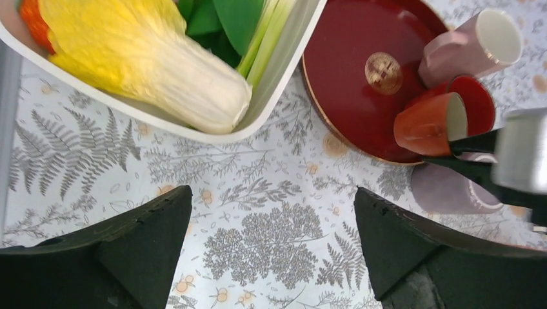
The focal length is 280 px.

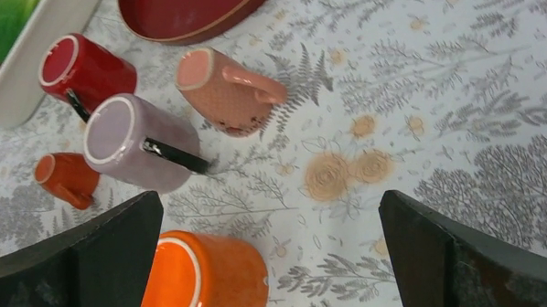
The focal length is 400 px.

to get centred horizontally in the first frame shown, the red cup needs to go left.
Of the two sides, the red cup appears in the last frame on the left.
